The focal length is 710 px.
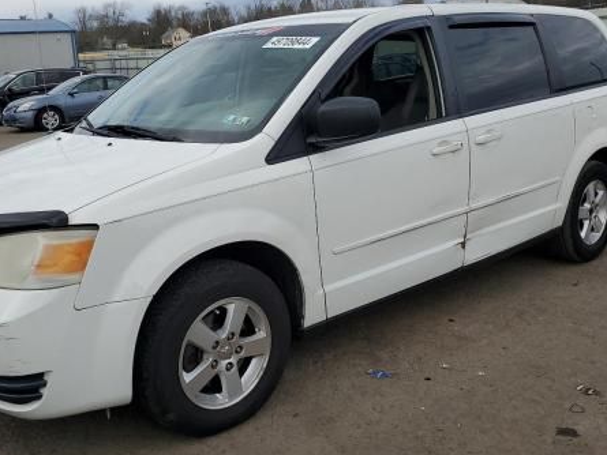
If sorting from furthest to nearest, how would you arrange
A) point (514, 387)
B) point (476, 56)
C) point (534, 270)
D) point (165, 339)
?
point (534, 270)
point (476, 56)
point (514, 387)
point (165, 339)

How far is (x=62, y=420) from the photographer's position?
3.38 metres

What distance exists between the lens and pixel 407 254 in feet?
12.7

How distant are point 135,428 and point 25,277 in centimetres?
102

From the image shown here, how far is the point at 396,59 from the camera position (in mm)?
3974

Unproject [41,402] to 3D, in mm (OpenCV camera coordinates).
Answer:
(-1008, 674, 2731)

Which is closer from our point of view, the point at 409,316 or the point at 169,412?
the point at 169,412

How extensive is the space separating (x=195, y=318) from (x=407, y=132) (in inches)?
62.6

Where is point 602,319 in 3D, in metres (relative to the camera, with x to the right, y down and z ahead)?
(1.80, 0.55, 4.38)

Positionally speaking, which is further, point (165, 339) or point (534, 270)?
point (534, 270)

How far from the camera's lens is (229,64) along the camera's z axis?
12.8 feet

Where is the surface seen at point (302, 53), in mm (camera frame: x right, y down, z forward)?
(-7, -894, 3630)

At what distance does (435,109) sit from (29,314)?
2.46 m

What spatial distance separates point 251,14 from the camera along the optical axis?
56.2 metres

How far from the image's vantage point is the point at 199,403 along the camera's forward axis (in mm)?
3095

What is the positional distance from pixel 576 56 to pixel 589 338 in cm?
213

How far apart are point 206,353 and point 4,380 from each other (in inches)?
32.1

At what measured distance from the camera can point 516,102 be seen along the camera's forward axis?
4.48 m

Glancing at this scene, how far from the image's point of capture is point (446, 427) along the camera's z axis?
3.22m

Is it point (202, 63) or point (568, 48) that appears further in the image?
point (568, 48)

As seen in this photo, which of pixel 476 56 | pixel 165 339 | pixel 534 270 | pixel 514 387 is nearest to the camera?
pixel 165 339

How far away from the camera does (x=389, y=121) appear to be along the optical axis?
3799 millimetres

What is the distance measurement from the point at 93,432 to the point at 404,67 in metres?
2.51
